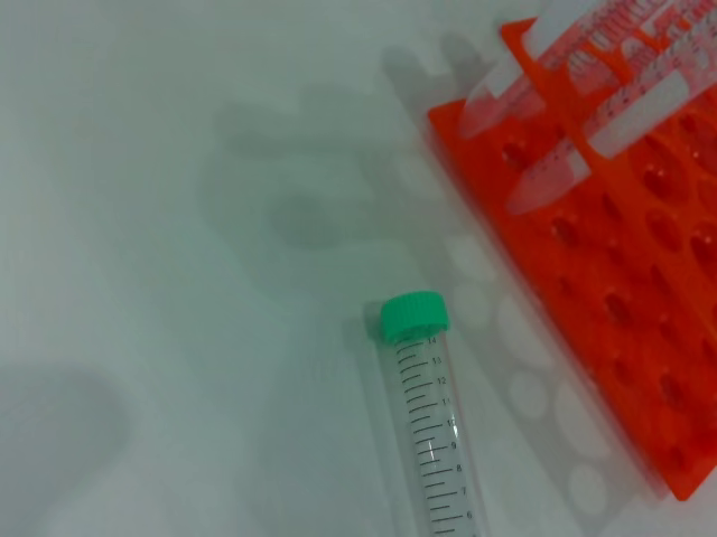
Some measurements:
Query: Is it the spot at pixel (x=185, y=107) or the spot at pixel (x=198, y=415) that's closer to the camera?
Result: The spot at pixel (x=198, y=415).
Query: What's the depth to the spot at pixel (x=519, y=36)? Give it in millimeters.
Result: Approximately 220 mm.
Query: Relative to the spot at pixel (x=113, y=320), how far back does the spot at pixel (x=478, y=439) sit? Give it in millimeters.
Result: Approximately 38 mm.
Query: Camera distance of the spot at pixel (x=556, y=190)? Give it in millimeters.
Result: Approximately 237 mm.
Query: Compute the depth of the spot at pixel (x=159, y=427) in camera coordinates. Give it in millimeters.
Result: Approximately 173 mm.
Query: what is distance between the spot at pixel (x=519, y=36) and the spot at pixel (x=159, y=427)
Give it in millimeters.
Result: Approximately 160 mm.
Query: Taking depth into account, what's the distance between the spot at pixel (x=478, y=439) and the spot at pixel (x=113, y=320)? Give it in millimeters.
Result: Approximately 116 mm.
Query: How far off is the spot at pixel (x=556, y=190) from the spot at pixel (x=185, y=107)? Give it in millimeters.
Result: Approximately 127 mm.
